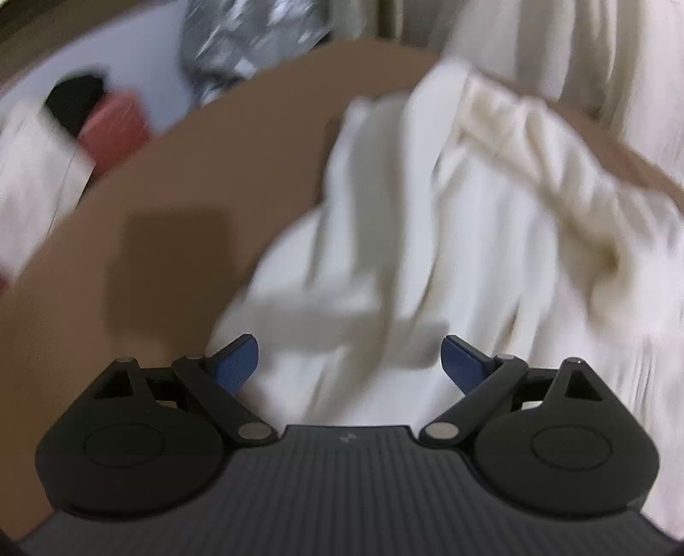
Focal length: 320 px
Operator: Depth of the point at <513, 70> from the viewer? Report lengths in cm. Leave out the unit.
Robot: 48.6
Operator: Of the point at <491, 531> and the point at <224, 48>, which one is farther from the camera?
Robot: point at <224, 48>
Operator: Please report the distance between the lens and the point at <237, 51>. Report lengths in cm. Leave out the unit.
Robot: 54.0
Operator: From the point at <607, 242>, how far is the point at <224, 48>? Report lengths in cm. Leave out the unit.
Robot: 75.4
